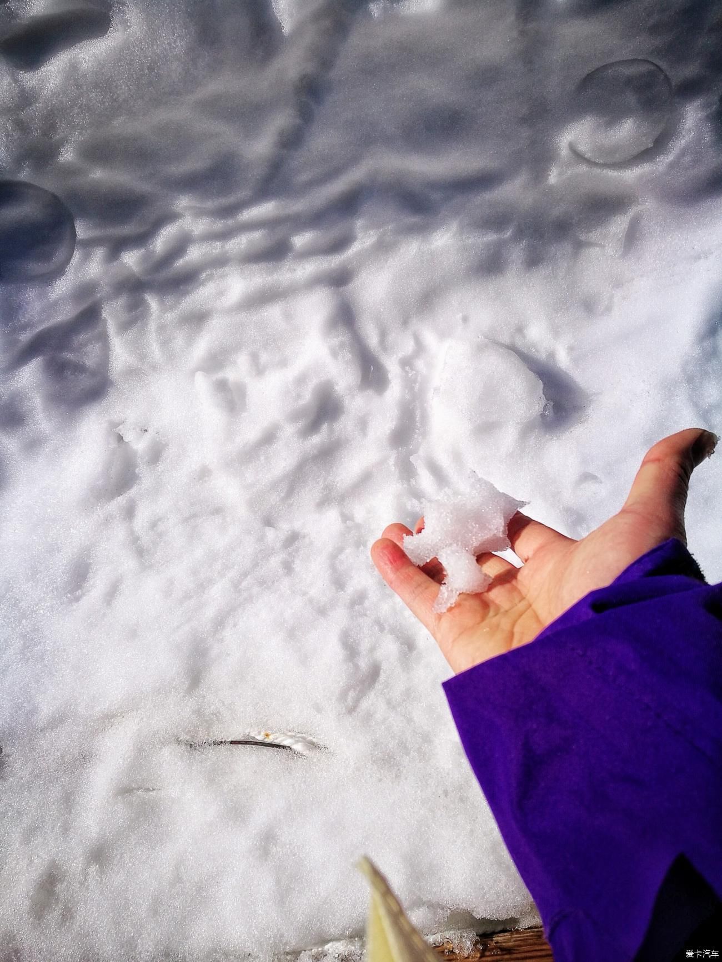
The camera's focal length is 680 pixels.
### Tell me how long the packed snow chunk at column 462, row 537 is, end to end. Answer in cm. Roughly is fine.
7 cm.

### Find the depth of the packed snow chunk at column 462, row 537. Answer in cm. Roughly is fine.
37 cm.

